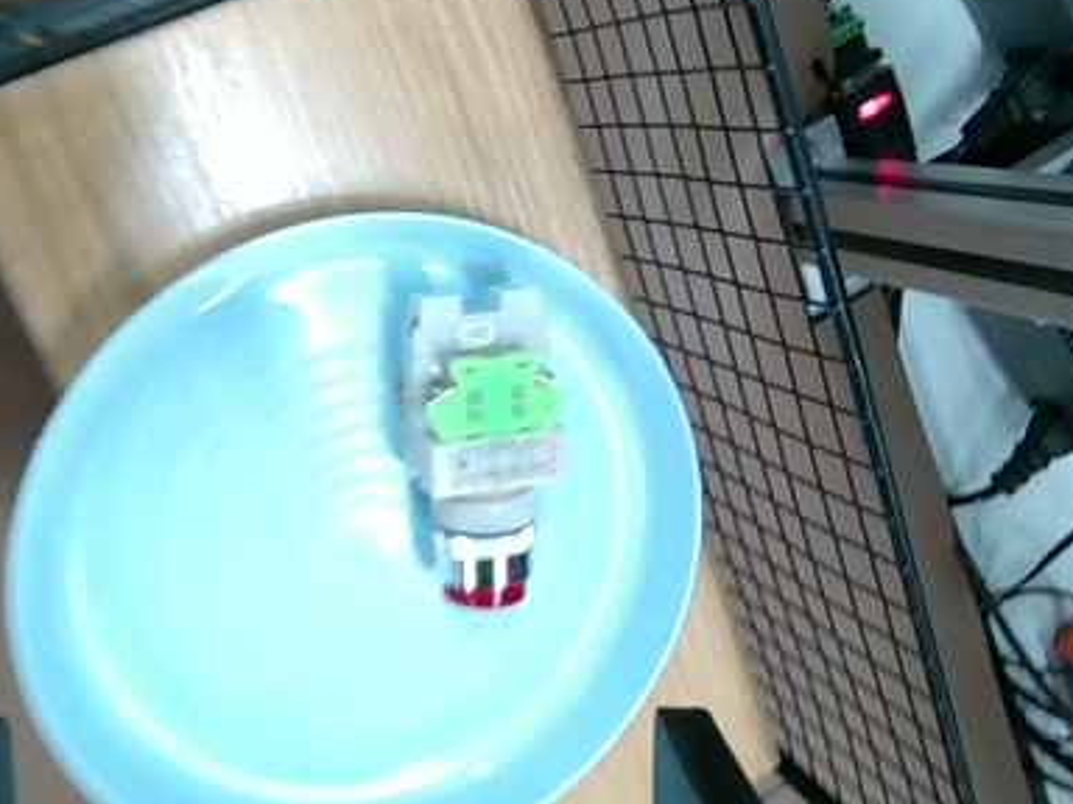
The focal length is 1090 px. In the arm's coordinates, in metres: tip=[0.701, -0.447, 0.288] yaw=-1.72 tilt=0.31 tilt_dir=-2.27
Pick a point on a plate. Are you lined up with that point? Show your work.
Plate: pixel (261, 685)
Going straight down, the gripper lands at: (242, 456)
Error right in the image ≈ 0.001 m
Error up in the image ≈ -0.066 m
Image right, in the arm's axes = (cos(yaw), sin(yaw)) = (cos(-1.72), sin(-1.72)) = (-0.149, -0.989)
Image up, in the arm's axes = (-sin(yaw), cos(yaw)) = (0.989, -0.149)
Move = error right × image right + error up × image up = 0.001 × (-0.149, -0.989) + (-0.066) × (0.989, -0.149) = (-0.065, 0.009) m
New position = tip + move = (0.701, -0.447) + (-0.065, 0.009) = (0.636, -0.438) m
Length of the move = √((-0.065)² + 0.009²) = 0.066 m
Lined up (within 0.02 m)? 0.066 ≥ 0.02, so no
